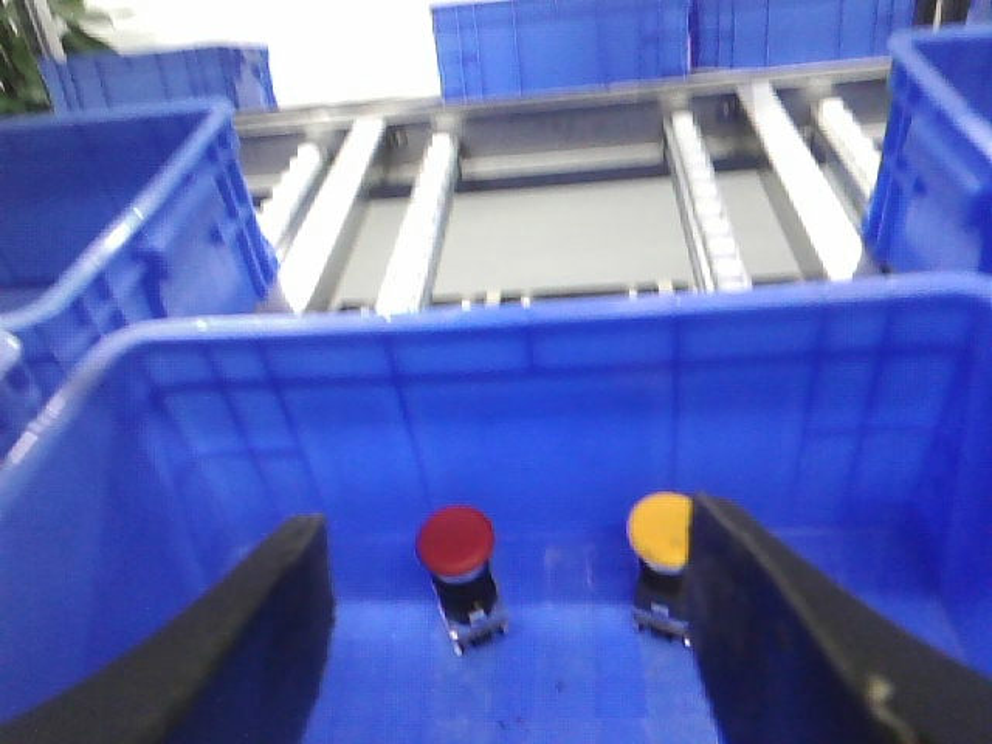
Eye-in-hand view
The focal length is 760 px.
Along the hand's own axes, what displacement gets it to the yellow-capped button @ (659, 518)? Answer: right 7.5 cm, down 12.9 cm, forward 21.4 cm
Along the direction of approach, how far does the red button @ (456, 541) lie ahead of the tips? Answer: 21.7 cm
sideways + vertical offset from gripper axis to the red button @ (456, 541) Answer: left 2.1 cm, down 14.4 cm
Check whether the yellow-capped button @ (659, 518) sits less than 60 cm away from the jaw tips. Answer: yes
